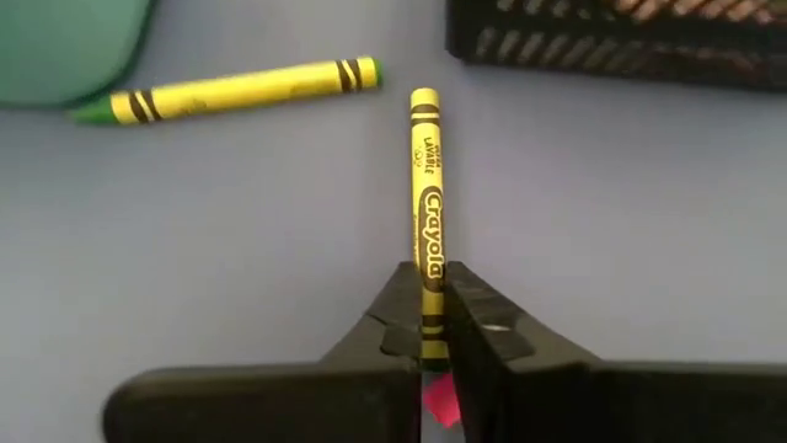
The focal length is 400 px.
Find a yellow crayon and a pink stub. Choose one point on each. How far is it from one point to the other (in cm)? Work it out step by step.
Yellow crayon: pixel (342, 75), depth ≈ 12.1 cm
Pink stub: pixel (440, 400), depth ≈ 9.5 cm
Offset in the image plane ≈ 9.1 cm
Depth offset = 12.1 - 9.5 = 2.6 cm
Total distance = √(offset in the image plane² + depth offset²) = √(9.1² + 2.6²) = 9.5 cm
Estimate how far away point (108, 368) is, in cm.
10.3
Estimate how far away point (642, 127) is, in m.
0.132
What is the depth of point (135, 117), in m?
0.117
